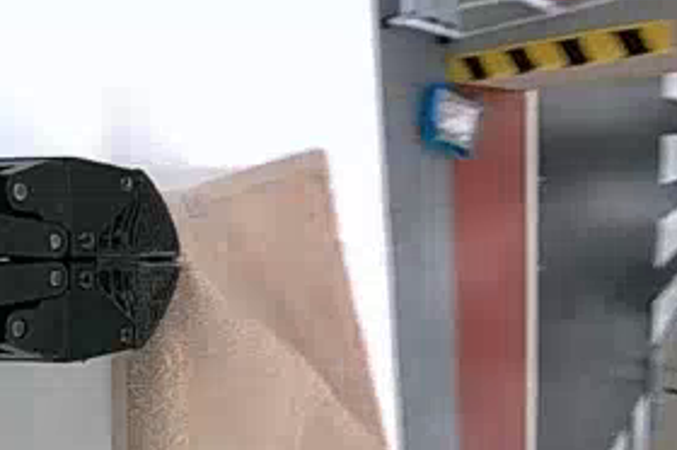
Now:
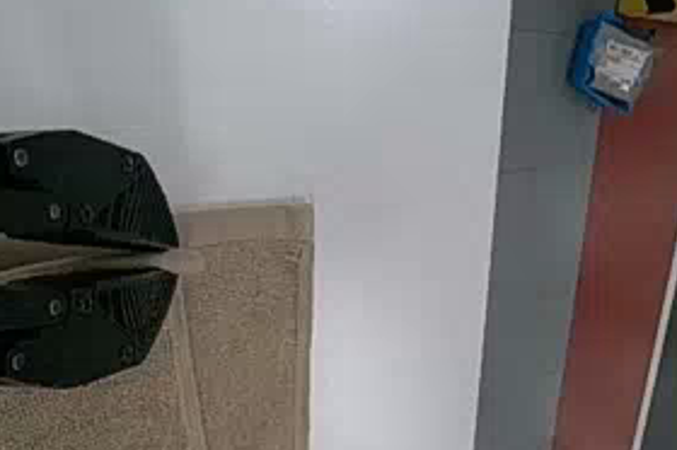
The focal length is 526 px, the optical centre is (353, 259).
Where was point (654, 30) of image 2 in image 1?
[477, 93]
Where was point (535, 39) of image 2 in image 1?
[387, 104]
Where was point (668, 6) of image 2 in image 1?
[483, 74]
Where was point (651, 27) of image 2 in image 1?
[475, 91]
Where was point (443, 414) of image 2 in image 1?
[374, 332]
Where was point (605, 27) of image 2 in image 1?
[440, 92]
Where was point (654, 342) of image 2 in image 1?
[525, 354]
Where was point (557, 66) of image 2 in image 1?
[408, 124]
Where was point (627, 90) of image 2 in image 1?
[466, 141]
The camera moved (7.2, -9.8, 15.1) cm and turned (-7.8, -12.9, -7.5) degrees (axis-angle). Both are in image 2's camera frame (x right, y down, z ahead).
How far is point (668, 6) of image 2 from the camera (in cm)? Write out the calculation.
Match in image 1: (483, 74)
Lens distortion: small
Corrected for the turn = (483, 74) rotated by (7.8, 12.9, 7.5) degrees = (664, -3)
Disparity in y = -3 - 6 = -9 px, too small to triangulate
Depth ≈ 162.1 cm
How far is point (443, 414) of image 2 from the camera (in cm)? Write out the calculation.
Match in image 1: (374, 332)
Lens distortion: small
Corrected for the turn = (374, 332) rotated by (7.8, 12.9, 7.5) degrees = (489, 271)
Disparity in y = 271 - 414 = -143 px
Pixels from centre = 271 - 259 = 12 px
Depth = (focal length × move down - pixels from centre × move ahead) / disparity = (526 × (-9.8) - 12 × 15.1) / (-143) = (-5154.8 - 181.2) / (-143) = -5336 / (-143) = 37.3 cm
